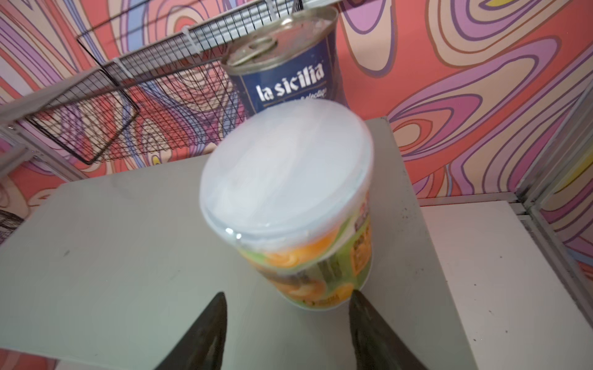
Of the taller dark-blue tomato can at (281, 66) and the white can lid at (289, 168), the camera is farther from the taller dark-blue tomato can.
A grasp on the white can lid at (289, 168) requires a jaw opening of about 3 inches.
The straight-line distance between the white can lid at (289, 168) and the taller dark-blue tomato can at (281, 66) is 2 inches.
